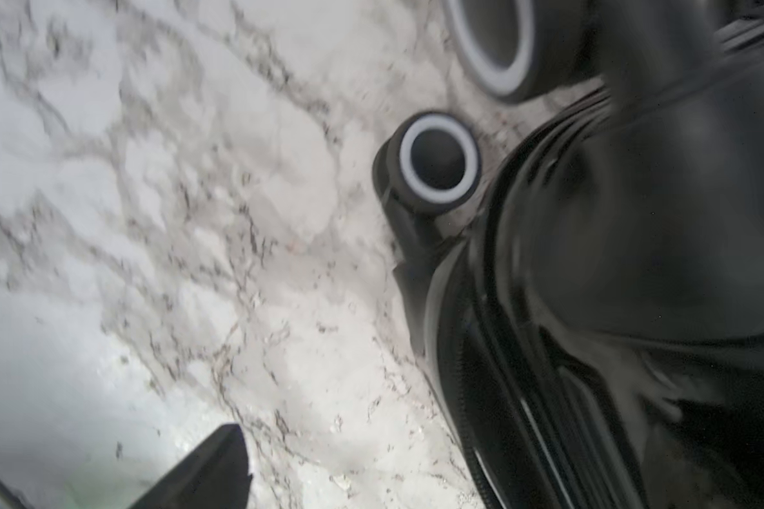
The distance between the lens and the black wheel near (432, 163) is 22.2 cm.
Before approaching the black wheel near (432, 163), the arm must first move 0.3 cm left and 0.1 cm up.
